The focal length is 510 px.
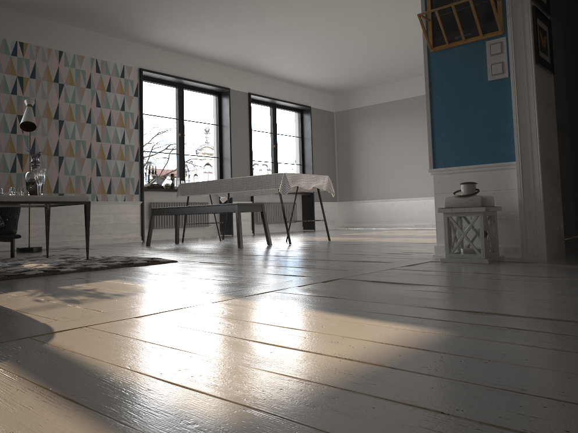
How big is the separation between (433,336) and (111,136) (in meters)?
6.84

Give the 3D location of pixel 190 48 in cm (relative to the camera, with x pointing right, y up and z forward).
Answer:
(-155, 265, 788)

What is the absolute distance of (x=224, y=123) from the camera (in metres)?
9.04

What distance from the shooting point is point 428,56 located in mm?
3481

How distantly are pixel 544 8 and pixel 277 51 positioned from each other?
5.49 meters

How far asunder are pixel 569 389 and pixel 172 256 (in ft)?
12.2

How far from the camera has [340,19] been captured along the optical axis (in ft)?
22.6

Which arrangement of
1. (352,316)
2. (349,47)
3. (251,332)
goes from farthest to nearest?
(349,47) → (352,316) → (251,332)

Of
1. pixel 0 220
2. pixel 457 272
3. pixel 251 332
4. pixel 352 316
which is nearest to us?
pixel 251 332

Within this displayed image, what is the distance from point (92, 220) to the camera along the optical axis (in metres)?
7.06

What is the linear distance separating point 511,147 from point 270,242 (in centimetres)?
290

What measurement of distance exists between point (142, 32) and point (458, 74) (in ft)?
17.2

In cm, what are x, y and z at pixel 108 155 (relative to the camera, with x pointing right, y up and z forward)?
(-258, 88, 725)

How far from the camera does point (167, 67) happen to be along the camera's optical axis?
8.03 m

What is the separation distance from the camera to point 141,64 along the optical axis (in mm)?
7659

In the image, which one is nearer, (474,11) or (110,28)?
(474,11)

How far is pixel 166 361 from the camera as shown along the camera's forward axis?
1.12 metres

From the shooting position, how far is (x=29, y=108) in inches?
218

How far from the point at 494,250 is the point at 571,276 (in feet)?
2.66

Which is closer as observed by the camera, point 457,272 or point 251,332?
point 251,332

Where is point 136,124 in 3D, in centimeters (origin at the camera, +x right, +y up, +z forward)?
(-229, 137, 758)

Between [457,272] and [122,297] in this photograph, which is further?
[457,272]

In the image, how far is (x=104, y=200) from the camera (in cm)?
720
